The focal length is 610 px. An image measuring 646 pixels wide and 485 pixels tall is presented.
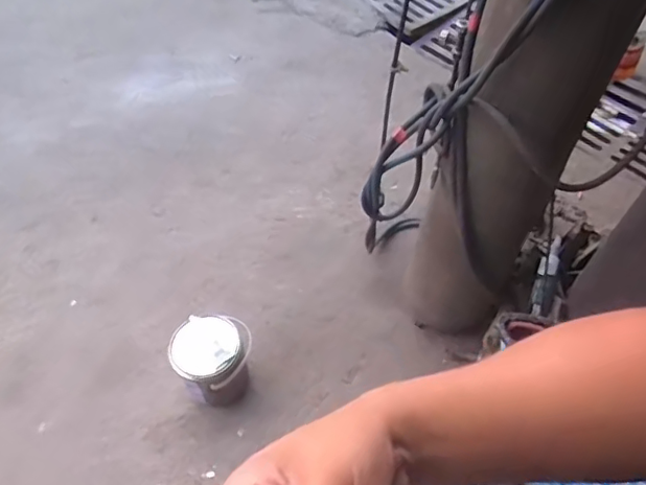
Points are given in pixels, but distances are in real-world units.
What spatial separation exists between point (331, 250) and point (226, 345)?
0.476 m

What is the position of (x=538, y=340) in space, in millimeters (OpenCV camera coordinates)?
(131, 59, 367)

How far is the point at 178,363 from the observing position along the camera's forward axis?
1328 millimetres

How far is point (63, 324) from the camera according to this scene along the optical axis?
1603mm

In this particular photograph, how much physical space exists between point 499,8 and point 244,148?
1.169 metres

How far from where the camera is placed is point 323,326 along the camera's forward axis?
63.20 inches

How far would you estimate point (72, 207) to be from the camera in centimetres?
182.1

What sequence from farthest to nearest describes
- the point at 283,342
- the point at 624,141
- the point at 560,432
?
the point at 624,141, the point at 283,342, the point at 560,432

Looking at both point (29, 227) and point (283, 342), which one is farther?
point (29, 227)

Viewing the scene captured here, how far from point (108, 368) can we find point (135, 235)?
0.406m

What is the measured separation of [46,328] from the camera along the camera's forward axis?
1610mm

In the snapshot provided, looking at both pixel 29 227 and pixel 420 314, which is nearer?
pixel 420 314

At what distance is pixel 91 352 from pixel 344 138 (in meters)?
1.047

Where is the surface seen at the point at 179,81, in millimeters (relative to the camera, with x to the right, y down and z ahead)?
(-503, -565, 2122)

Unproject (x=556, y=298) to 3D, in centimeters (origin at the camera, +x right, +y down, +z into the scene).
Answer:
(56.1, 13.4, 145.7)

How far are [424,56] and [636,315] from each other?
7.069ft

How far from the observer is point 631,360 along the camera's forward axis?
337mm

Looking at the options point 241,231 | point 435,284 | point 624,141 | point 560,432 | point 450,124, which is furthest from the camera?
point 624,141

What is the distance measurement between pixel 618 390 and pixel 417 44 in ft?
7.391

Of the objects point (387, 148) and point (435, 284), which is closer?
point (387, 148)

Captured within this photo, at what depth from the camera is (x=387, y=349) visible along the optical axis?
155.6 cm

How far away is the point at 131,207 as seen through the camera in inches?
70.71

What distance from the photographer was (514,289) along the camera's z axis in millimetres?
1457
